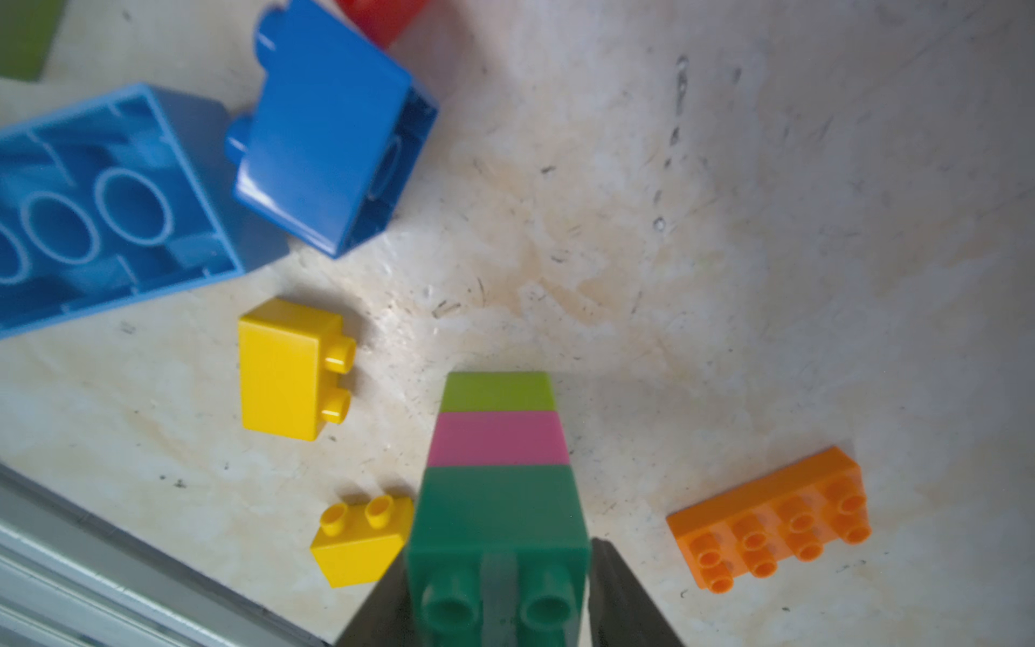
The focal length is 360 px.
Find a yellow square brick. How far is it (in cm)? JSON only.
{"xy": [296, 349], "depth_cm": 9.0}
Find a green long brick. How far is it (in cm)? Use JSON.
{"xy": [476, 392], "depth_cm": 10.2}
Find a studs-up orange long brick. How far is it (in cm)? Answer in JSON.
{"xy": [795, 508], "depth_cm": 12.2}
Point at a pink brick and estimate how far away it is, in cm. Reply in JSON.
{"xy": [476, 436], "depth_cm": 8.6}
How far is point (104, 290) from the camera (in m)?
0.09
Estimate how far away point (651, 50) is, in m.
0.08
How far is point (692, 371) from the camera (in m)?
0.11
